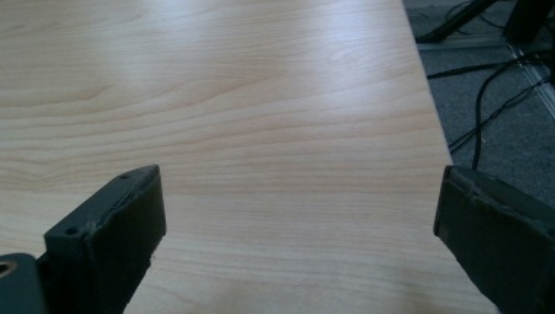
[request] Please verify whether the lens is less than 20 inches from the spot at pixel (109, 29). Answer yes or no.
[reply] yes
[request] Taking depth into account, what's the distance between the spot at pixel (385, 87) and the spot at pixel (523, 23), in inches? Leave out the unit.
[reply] 54.2
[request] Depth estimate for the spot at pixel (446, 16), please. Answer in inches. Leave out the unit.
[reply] 55.3
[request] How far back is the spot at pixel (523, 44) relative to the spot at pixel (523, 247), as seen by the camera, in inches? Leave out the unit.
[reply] 45.4
